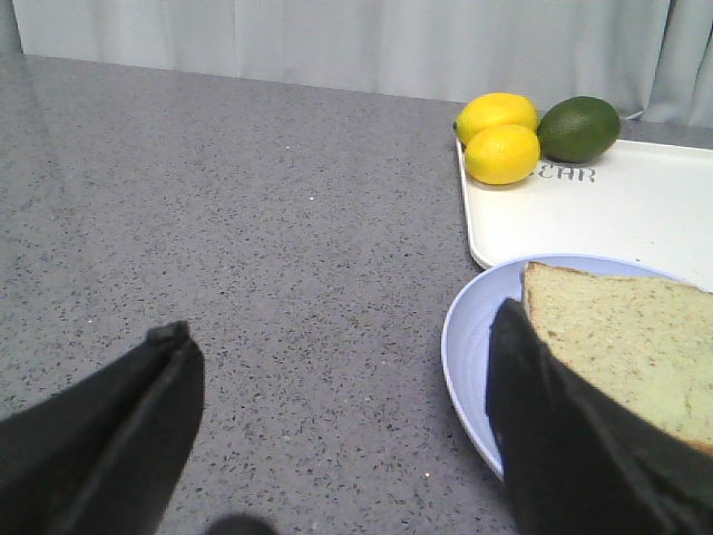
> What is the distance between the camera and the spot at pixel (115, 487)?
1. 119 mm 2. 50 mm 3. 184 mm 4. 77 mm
4
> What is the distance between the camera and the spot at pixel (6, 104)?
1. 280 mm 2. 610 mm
2
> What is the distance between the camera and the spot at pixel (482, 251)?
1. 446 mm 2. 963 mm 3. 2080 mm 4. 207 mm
1
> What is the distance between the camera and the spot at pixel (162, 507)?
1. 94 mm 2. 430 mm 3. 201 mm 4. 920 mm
1
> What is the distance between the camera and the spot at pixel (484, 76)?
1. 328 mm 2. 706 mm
2
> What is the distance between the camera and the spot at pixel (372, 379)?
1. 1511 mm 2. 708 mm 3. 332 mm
3
